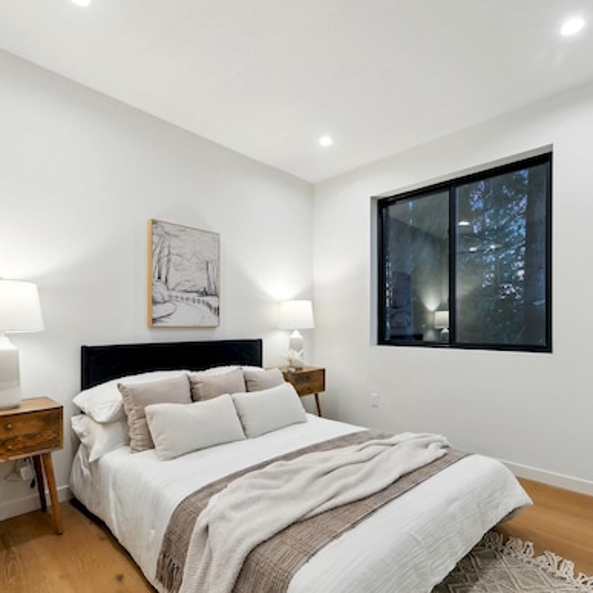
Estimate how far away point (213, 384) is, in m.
2.63
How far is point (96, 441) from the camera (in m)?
2.28
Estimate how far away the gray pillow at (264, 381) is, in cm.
287.1
